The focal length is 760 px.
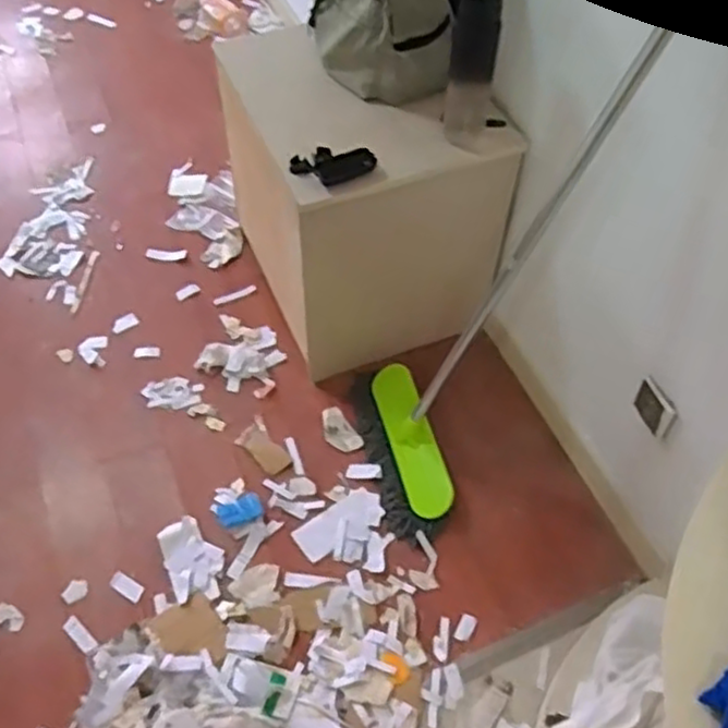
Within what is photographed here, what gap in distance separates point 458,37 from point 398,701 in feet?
3.775

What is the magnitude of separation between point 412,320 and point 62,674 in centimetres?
99.2

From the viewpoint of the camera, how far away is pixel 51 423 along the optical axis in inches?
67.10

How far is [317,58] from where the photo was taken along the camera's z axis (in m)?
1.536

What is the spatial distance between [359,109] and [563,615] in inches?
42.33

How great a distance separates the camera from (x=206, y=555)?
59.89 inches

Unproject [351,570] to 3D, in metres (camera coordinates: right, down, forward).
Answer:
(-0.025, 0.406, 1.499)

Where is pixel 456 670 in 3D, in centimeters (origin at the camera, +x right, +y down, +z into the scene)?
(16.8, 55.8, 138.8)

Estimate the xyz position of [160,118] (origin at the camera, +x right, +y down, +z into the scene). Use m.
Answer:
(-0.634, -0.766, 2.379)

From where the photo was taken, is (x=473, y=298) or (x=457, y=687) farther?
(x=473, y=298)

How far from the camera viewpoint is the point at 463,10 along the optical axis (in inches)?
48.85

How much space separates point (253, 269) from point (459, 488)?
814mm

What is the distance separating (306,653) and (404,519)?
0.326 metres

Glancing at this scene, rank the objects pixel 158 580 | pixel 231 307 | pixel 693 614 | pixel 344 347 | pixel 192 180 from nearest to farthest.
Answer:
pixel 693 614
pixel 158 580
pixel 344 347
pixel 231 307
pixel 192 180

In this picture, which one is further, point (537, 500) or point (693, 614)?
point (537, 500)

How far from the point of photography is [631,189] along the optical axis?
4.012ft

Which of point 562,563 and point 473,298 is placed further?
point 473,298

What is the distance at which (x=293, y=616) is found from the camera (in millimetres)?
1446

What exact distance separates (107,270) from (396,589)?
1119 mm

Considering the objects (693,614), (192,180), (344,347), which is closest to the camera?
(693,614)

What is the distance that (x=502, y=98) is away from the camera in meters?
1.425

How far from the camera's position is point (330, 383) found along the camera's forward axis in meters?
1.764

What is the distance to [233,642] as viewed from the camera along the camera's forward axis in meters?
1.405
